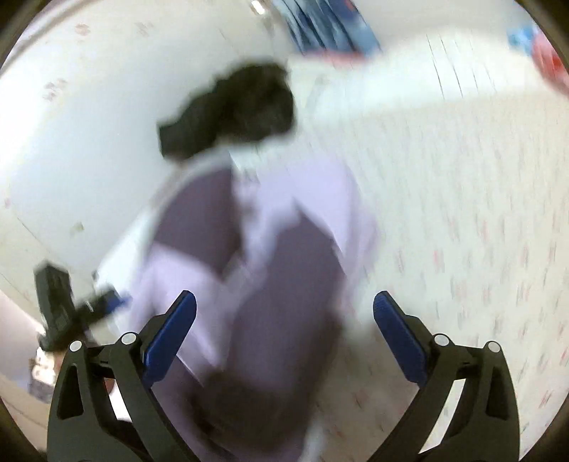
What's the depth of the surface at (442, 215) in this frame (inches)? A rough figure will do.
9

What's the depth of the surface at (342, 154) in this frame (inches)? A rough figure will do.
16

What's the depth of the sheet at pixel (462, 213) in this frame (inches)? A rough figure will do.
8

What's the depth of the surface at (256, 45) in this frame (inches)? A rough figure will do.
30

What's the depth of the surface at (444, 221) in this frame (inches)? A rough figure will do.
8

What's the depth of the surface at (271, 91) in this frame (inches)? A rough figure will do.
23

